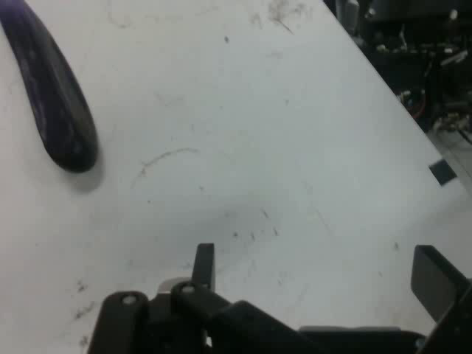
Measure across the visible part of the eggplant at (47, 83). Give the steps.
True size ≈ 4.2 cm
Endpoints: (26, 92), (73, 74)
Size in the image = √((73 − 26)² + (92 − 74)²) = 50 px
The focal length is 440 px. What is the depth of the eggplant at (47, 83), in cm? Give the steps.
Depth = focal length × true size ÷ size in the image = 440 × 4.2 ÷ 50 = 37.0 cm
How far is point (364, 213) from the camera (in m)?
0.365
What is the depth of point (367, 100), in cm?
37.3
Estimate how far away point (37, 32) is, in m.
0.372
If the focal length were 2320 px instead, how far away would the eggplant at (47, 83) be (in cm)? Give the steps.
Depth = focal length × true size ÷ size in the image = 2320 × 4.2 ÷ 50 = 194.9 cm
